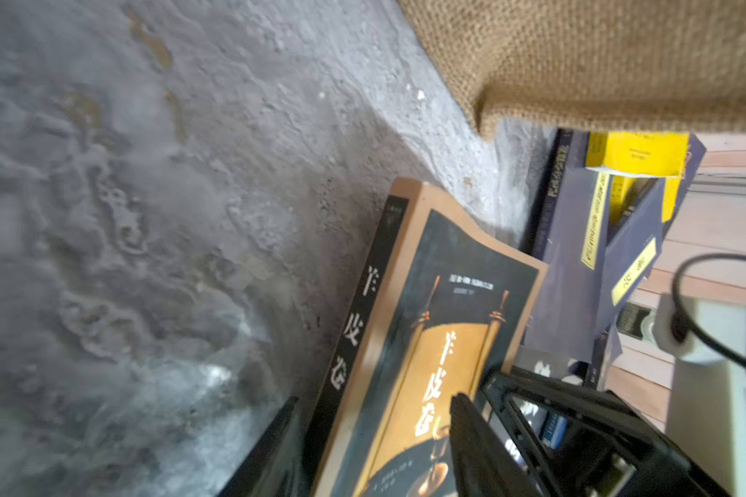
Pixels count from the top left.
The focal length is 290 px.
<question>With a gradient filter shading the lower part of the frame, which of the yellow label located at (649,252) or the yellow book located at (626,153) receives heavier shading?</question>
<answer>The yellow label.</answer>
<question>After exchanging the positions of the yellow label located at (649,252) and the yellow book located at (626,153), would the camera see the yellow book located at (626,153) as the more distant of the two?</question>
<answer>Yes.</answer>
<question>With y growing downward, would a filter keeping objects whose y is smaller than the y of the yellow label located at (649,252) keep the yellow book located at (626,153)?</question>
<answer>Yes.</answer>
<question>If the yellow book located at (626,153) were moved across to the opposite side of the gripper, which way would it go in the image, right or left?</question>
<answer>Left.</answer>
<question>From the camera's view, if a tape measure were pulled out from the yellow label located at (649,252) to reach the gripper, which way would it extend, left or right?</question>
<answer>Left.</answer>
